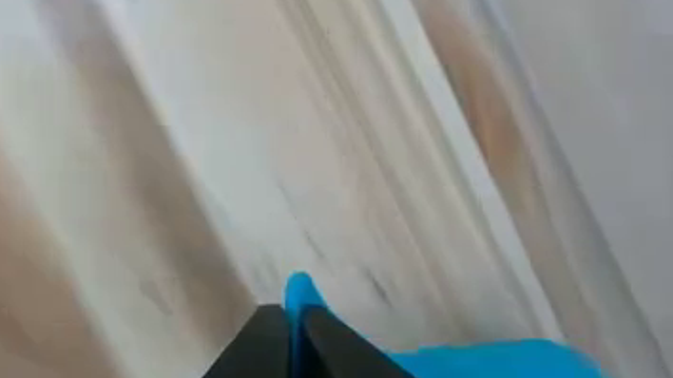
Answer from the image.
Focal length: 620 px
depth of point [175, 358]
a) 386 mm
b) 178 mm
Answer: b) 178 mm
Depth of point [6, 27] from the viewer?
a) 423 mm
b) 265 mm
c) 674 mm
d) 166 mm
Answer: d) 166 mm
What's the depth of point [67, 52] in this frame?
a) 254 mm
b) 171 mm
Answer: b) 171 mm
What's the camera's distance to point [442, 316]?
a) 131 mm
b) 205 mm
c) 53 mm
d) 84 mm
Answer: b) 205 mm
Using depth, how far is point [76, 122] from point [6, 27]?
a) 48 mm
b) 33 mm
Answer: b) 33 mm
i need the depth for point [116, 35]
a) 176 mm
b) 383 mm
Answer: a) 176 mm
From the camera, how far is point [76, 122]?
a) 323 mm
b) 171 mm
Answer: b) 171 mm
